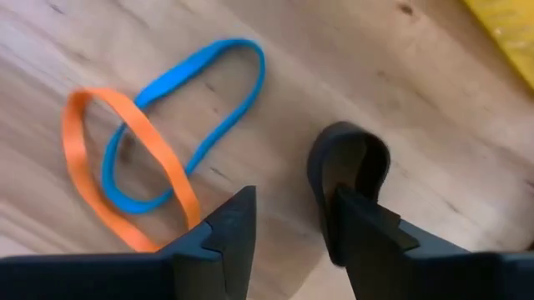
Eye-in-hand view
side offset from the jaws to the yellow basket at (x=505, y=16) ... right: 8 centimeters
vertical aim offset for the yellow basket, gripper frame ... up: 7 centimeters
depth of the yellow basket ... 10 centimeters
